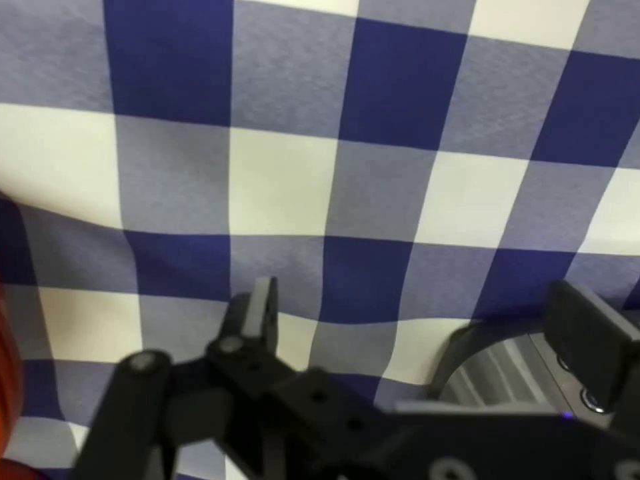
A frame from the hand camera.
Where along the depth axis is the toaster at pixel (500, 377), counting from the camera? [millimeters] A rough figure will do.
208

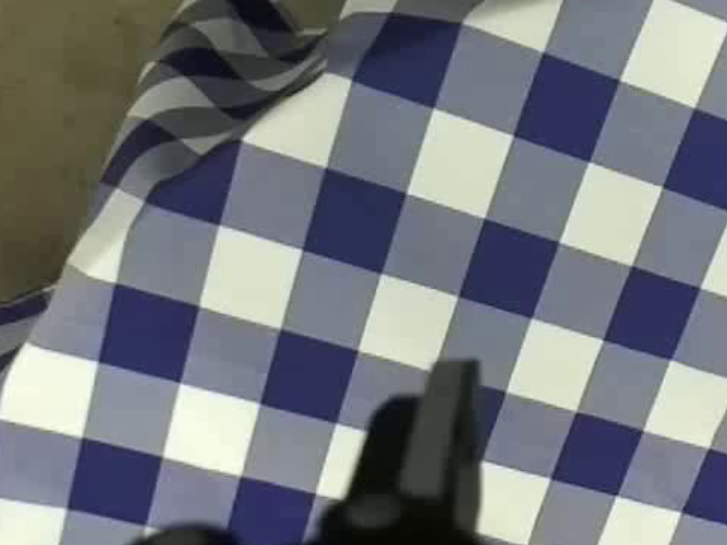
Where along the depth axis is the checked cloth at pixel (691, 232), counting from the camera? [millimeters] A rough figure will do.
574

